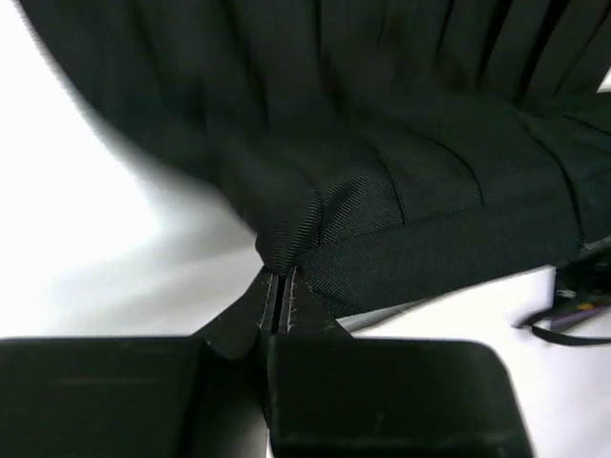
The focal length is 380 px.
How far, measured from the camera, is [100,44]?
7.98 inches

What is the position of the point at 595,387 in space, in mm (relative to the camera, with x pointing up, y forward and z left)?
(-237, 566, -453)

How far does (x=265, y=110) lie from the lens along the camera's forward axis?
0.762ft

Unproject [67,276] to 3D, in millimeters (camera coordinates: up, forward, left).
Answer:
(-30, 255, 159)

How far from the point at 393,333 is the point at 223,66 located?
29.4 cm

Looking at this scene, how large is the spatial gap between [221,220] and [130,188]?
6.8cm

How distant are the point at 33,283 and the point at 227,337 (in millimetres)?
235

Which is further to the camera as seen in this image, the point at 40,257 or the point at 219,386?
the point at 40,257

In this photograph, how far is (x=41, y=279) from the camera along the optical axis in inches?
9.81

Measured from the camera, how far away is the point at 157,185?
0.262 meters

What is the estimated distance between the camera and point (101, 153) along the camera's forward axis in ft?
0.797

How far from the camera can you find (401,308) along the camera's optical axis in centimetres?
37.6

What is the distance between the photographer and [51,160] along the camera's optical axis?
0.233 metres

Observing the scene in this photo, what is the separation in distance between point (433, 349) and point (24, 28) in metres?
0.274

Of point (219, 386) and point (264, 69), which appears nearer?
point (219, 386)

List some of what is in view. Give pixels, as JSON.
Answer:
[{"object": "cloth", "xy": [382, 135]}]

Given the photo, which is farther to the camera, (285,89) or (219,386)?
(285,89)

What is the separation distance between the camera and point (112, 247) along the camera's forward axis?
0.858 feet
